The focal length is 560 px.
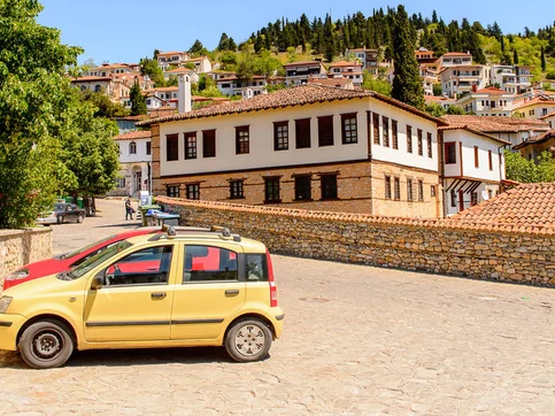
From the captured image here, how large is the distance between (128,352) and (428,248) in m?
13.0

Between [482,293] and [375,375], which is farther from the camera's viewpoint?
[482,293]

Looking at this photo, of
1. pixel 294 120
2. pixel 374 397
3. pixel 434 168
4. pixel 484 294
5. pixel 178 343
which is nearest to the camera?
pixel 374 397

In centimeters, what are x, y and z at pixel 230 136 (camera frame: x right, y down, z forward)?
(-266, -406, 3176)

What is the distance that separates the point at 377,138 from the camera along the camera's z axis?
28503 mm

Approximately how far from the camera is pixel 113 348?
760cm

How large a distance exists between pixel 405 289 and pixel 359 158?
13.4 metres

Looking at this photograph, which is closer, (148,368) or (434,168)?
(148,368)

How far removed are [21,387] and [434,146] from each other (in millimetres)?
33099

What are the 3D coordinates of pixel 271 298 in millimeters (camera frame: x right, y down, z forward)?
(-77, 1221, 7612)

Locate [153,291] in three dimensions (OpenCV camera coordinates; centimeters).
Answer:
(-159, 107, 721)

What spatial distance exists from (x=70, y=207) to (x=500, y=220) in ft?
90.0

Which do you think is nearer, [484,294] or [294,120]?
[484,294]

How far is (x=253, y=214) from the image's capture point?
77.5 feet

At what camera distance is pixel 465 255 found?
1814 cm

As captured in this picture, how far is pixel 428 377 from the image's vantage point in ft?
23.1

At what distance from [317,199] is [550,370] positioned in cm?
2176

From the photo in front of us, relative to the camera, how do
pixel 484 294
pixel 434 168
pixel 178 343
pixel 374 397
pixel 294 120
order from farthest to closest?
pixel 434 168 → pixel 294 120 → pixel 484 294 → pixel 178 343 → pixel 374 397

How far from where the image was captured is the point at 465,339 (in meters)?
9.39

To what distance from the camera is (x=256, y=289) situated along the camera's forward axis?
24.8ft

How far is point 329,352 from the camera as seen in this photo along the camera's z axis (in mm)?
8283

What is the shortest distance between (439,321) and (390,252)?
8.69 metres

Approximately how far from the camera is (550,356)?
822 centimetres
